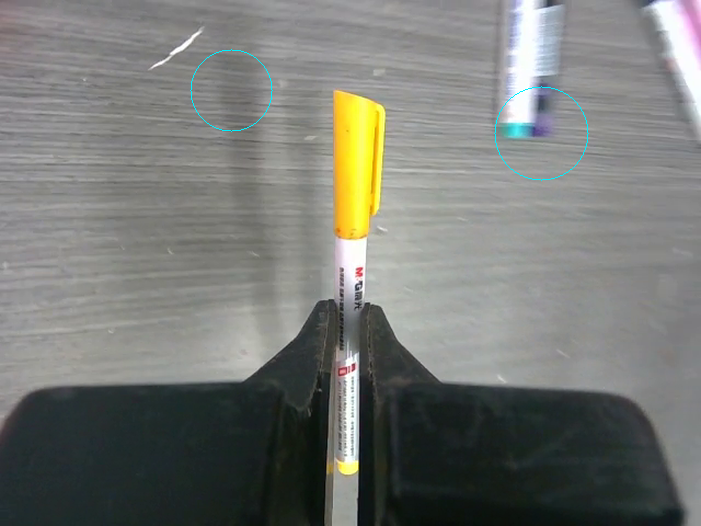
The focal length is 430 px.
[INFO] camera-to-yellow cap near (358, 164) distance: 12.0 cm.
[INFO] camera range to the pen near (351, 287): 13.3 cm.
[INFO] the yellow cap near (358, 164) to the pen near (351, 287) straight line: 3.7 cm.
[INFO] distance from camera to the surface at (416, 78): 19.6 cm.
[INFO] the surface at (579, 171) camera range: 23.6 cm.
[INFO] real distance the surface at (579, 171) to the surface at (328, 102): 14.7 cm.
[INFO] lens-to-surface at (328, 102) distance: 18.7 cm.
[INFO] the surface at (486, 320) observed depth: 24.1 cm.
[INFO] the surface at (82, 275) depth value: 17.4 cm.
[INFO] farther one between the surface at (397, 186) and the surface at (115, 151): The surface at (397, 186).
